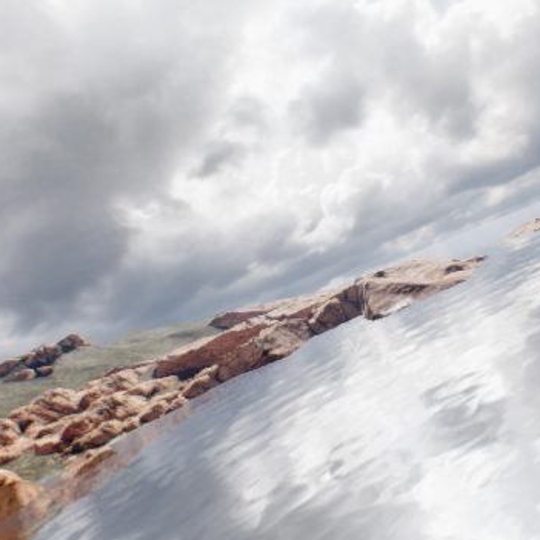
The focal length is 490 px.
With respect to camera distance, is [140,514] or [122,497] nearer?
[140,514]

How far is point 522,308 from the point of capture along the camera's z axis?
70.1 meters

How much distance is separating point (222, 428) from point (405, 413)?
4063 centimetres

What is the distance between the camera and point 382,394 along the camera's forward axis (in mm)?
60415

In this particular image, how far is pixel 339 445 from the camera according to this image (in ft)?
165

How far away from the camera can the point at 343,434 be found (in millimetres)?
52913

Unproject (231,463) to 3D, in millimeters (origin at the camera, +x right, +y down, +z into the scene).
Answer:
(-3957, 23131, 61693)

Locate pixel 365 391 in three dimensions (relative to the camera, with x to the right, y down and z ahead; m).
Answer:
(13.16, 16.28, 65.44)

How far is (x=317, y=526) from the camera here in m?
36.4

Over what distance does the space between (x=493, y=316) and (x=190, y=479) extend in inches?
1931

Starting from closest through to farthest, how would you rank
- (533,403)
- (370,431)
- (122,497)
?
(533,403), (370,431), (122,497)

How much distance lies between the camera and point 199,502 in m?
53.8

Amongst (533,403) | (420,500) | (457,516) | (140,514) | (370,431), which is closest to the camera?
(457,516)

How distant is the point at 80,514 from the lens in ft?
233

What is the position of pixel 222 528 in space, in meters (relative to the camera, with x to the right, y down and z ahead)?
(-3.57, 21.95, 44.33)

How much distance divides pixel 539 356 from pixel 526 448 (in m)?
19.0

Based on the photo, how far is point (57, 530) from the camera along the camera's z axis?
68954 millimetres

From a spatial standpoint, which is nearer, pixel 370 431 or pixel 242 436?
pixel 370 431

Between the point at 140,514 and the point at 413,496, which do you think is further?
the point at 140,514

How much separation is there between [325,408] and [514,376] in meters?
27.3

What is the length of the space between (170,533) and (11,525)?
47464 millimetres

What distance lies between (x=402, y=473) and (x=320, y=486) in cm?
807

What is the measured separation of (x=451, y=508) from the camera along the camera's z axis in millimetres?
30116
